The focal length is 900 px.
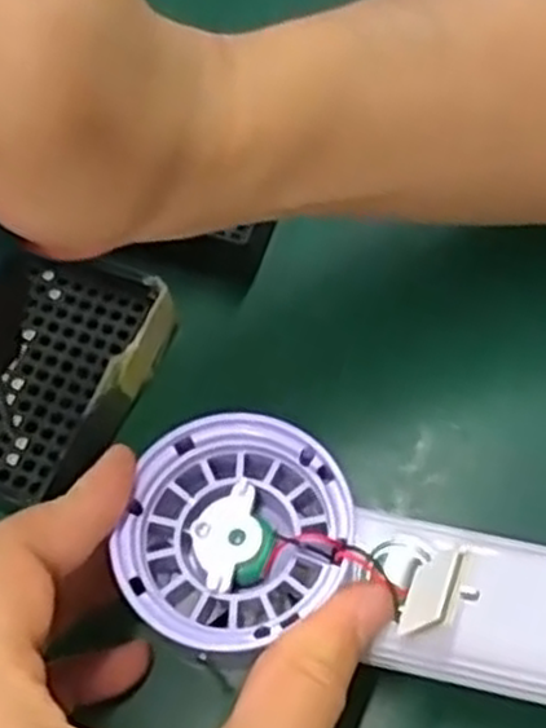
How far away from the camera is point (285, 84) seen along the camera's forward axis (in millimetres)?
210

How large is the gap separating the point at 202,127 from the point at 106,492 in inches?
3.73

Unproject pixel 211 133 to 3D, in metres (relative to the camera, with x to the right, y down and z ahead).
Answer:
(-0.013, -0.050, 0.197)

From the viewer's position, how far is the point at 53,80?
0.153 m

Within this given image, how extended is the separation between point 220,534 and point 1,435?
0.095 metres

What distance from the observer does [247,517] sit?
0.244m

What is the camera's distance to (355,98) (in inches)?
8.38

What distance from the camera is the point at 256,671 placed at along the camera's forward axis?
0.689 feet

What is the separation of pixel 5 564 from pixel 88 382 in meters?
0.111

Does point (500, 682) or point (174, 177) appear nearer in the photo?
point (174, 177)

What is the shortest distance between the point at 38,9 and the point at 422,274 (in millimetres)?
227

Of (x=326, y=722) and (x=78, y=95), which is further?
(x=326, y=722)

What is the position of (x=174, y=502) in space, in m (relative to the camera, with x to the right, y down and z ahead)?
(-0.027, 0.038, 0.248)

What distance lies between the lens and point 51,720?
182mm

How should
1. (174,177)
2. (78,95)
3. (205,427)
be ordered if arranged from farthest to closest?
(205,427) → (174,177) → (78,95)

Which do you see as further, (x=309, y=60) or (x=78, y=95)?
(x=309, y=60)

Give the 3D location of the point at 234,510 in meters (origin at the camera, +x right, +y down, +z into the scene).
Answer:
(-0.010, 0.040, 0.245)

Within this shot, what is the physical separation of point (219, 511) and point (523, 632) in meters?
0.086

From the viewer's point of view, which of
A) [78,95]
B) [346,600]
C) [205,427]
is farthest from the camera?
[205,427]

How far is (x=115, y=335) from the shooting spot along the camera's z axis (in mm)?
314

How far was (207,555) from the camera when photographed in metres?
0.240

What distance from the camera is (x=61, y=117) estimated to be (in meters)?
0.156

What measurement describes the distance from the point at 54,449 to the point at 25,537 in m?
0.088
